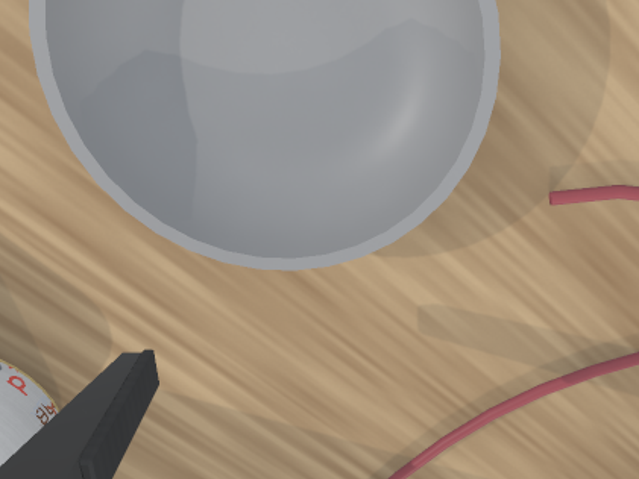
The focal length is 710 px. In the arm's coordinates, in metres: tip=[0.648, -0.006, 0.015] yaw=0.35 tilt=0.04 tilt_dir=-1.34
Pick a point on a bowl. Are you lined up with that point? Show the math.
Bowl: at (267, 75)
Spot straight below the gripper: (403, 260)
Offset right in the picture ≈ -0.029 m
Offset up in the picture ≈ 0.047 m
Picture right, in the arm's axes = (cos(yaw), sin(yaw)) = (cos(0.35), sin(0.35)) = (0.939, 0.343)
Picture up, in the arm's axes = (-sin(yaw), cos(yaw)) = (-0.343, 0.939)
Move = offset right · picture right + offset up · picture up = -0.029 · (0.939, 0.343) + 0.047 · (-0.343, 0.939) = (-0.043, 0.034) m
Goal = tip + move = (0.648, -0.006) + (-0.043, 0.034) = (0.605, 0.028) m
Distance to move = √((-0.043)² + 0.034²) = 0.055 m
Lined up (within 0.02 m)? 0.055 ≥ 0.02, so no
